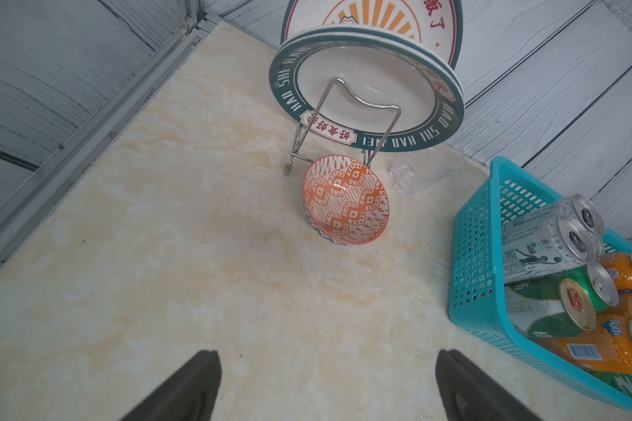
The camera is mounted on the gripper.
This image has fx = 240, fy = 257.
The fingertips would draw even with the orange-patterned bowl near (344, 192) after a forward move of 25.6 cm.
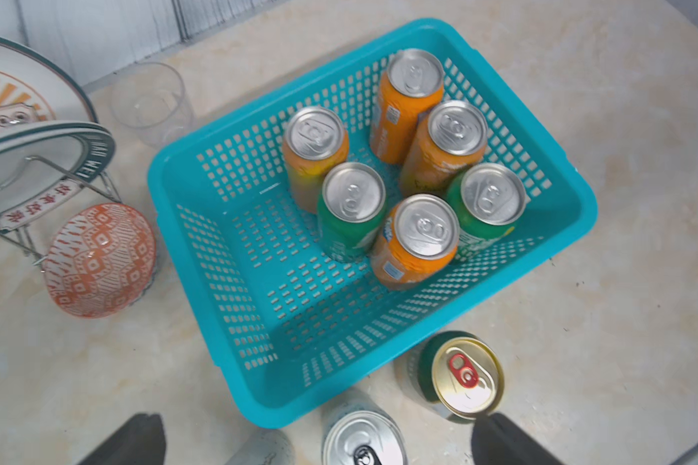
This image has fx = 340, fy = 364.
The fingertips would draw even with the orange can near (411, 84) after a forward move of 28.6 cm.
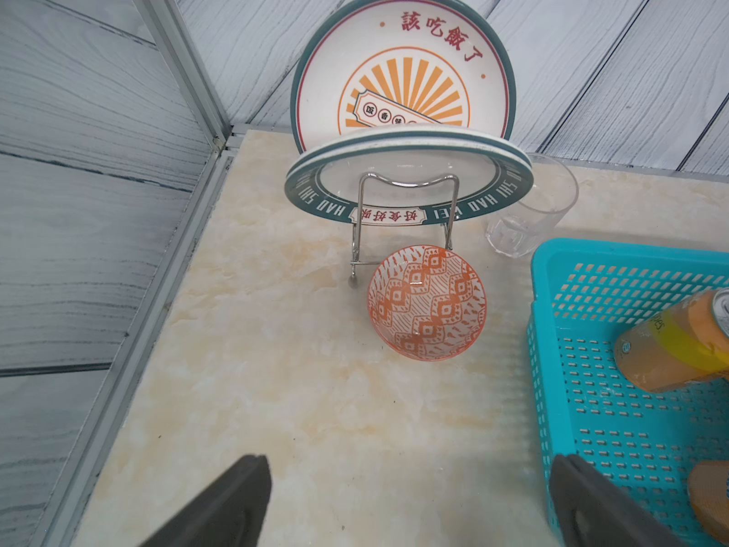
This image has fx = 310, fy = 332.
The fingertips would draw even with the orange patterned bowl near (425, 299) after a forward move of 23.7 cm.
